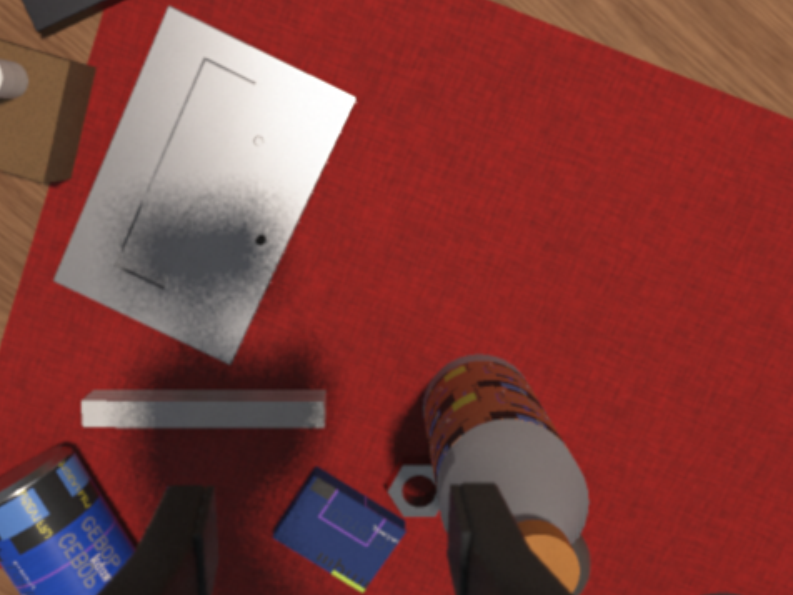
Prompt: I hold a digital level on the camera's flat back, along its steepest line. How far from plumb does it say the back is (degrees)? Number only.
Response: 79

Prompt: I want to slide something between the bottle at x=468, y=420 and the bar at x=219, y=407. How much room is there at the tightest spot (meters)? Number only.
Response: 0.058

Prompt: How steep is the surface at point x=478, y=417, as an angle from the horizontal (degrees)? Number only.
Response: 90

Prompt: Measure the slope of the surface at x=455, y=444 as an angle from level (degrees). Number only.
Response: 90

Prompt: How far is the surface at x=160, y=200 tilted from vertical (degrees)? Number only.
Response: 90

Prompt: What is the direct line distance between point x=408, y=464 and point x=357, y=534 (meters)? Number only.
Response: 0.053

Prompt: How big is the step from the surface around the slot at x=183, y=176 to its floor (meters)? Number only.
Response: 0.008

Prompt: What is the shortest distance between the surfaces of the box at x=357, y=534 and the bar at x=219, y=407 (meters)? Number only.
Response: 0.032

